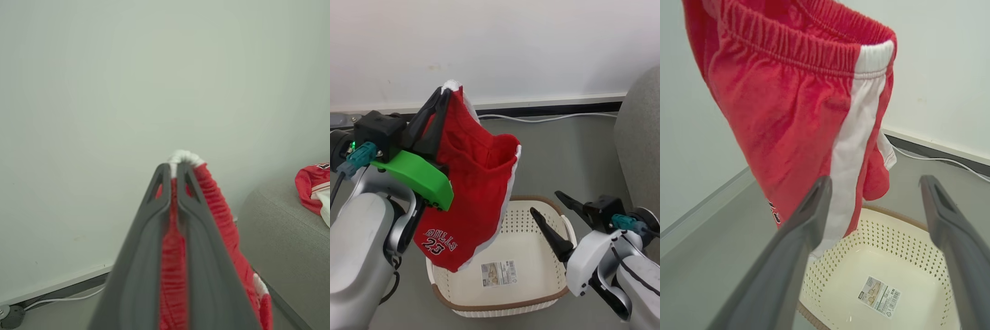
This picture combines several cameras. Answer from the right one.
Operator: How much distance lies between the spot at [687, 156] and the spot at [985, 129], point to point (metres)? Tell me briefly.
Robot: Around 0.71 m, point to point.
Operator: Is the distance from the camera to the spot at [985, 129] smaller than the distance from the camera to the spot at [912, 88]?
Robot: yes
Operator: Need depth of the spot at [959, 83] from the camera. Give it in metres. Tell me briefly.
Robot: Looks like 0.49 m.
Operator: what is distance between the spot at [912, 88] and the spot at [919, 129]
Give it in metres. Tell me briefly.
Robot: Around 0.13 m, point to point.
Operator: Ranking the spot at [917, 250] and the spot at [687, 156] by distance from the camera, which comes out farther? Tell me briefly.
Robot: The spot at [687, 156] is further.
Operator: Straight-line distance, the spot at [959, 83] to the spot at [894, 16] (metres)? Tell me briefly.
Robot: Approximately 0.23 m.
